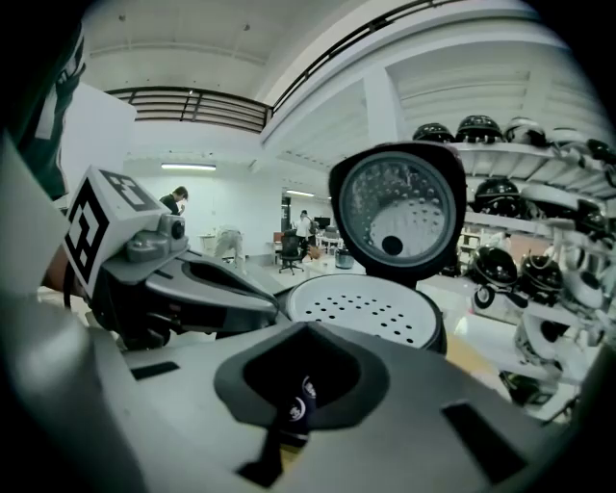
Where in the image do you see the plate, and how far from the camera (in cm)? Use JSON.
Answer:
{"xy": [364, 309], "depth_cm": 25.5}

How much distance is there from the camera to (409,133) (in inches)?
31.10

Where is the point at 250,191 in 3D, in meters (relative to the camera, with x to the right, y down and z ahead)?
(-1.599, -1.564, 3.698)

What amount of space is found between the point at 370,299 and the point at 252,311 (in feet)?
0.83

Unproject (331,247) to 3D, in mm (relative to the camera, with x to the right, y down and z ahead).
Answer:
(940, 7, 5915)

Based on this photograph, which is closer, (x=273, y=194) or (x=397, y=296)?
(x=397, y=296)

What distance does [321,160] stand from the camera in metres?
3.20

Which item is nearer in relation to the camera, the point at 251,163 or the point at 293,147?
the point at 293,147

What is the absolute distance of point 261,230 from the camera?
4106 millimetres

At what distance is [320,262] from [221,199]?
3086 mm

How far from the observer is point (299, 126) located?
1.64 meters

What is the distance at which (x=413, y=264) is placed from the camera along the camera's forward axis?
0.26m

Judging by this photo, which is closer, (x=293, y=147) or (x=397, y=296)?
(x=397, y=296)

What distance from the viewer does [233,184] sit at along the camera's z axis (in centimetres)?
338.7

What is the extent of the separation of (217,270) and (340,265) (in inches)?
68.26

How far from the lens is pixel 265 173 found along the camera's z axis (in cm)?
382.7

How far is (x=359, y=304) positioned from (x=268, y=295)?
21.1cm

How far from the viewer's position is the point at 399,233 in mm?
278
